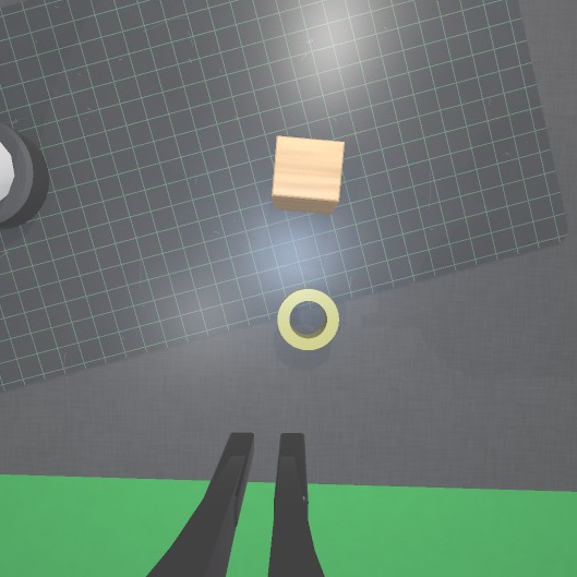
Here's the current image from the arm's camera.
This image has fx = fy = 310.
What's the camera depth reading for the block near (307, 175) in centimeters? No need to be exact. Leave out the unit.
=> 23
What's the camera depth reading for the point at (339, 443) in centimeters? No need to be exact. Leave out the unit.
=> 29
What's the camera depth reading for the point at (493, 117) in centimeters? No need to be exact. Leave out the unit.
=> 27
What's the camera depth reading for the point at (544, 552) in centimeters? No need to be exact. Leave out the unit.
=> 108
